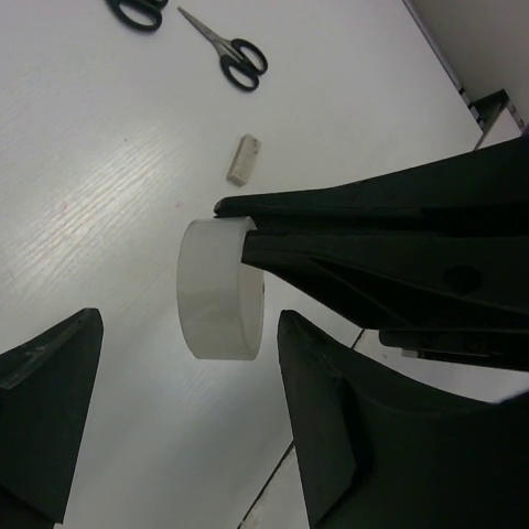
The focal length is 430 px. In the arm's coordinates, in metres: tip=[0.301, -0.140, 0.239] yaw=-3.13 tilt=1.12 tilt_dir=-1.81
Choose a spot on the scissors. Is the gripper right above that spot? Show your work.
Scissors: pixel (231, 50)
Where the gripper would land: (187, 317)
Gap right in the picture ≈ 0.158 m
Gap up in the picture ≈ 0.311 m
Picture right, in the arm's axes = (cos(yaw), sin(yaw)) = (cos(-3.13), sin(-3.13)) = (-1.000, -0.012)
Picture up, in the arm's axes = (-sin(yaw), cos(yaw)) = (0.012, -1.000)
Move = gap right × picture right + gap up × picture up = 0.158 × (-1.000, -0.012) + 0.311 × (0.012, -1.000) = (-0.154, -0.313) m
Goal = tip + move = (0.301, -0.140) + (-0.154, -0.313) = (0.147, -0.453) m
Distance to move = √((-0.154)² + (-0.313)²) = 0.349 m
Lined up (within 0.02 m)? 0.349 ≥ 0.02, so no
